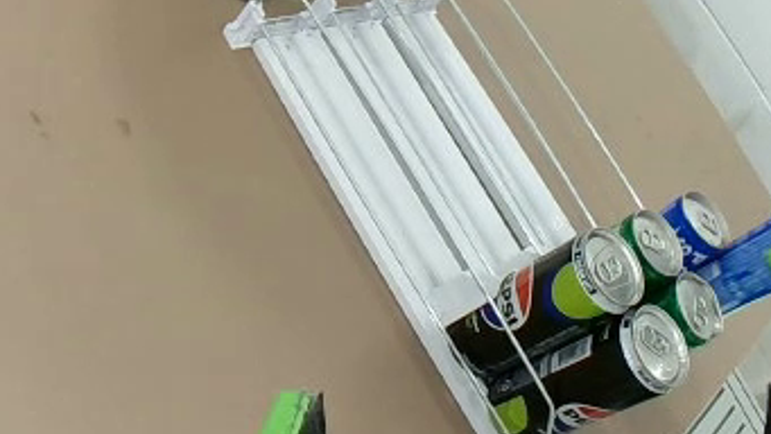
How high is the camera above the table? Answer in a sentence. The camera is at 0.427 metres.
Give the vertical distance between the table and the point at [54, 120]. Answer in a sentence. Its height is 0.000 metres.
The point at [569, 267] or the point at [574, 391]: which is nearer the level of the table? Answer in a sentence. The point at [574, 391] is lower.
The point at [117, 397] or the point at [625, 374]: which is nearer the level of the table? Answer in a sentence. It's the point at [117, 397].
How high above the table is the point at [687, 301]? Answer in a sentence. It's 0.143 metres up.
